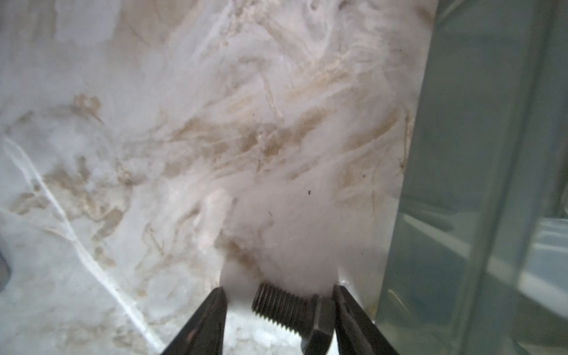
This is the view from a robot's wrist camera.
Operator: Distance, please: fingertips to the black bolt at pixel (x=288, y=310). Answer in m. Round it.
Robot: 0.01 m
